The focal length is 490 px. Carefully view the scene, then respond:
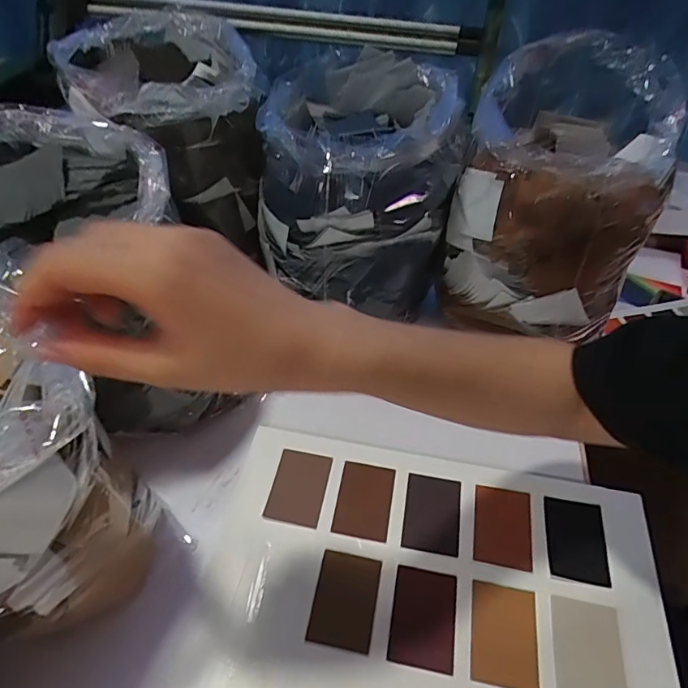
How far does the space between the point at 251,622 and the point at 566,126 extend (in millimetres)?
518

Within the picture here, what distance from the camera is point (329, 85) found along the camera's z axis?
496 millimetres

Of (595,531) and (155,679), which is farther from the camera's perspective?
(595,531)

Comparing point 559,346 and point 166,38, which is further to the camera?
point 166,38

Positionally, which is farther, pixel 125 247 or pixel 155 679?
pixel 155 679

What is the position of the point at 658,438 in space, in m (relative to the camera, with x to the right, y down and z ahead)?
(0.200, 0.060, 0.313)

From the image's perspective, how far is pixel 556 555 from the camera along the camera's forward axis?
40.1 centimetres

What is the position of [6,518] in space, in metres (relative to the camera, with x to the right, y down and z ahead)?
(-0.170, 0.088, 0.247)

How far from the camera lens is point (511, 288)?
0.43 metres

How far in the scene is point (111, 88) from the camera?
1.333ft

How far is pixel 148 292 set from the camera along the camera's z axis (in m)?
0.19

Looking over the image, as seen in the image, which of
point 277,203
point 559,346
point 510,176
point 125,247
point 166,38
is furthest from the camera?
point 166,38

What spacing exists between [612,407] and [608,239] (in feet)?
0.50

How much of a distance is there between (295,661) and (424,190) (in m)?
0.38

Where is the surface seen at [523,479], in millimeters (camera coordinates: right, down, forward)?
(164, 124, 449)

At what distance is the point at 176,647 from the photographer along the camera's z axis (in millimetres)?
356

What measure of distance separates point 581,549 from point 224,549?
0.29 meters

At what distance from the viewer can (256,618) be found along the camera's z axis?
0.37 m

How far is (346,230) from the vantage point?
408 millimetres

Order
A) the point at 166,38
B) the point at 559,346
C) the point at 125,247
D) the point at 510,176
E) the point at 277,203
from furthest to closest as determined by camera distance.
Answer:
the point at 166,38 → the point at 277,203 → the point at 510,176 → the point at 559,346 → the point at 125,247

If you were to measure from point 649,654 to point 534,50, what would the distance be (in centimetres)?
50.3

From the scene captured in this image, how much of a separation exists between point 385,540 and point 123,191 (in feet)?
1.19

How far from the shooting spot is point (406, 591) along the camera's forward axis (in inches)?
15.26
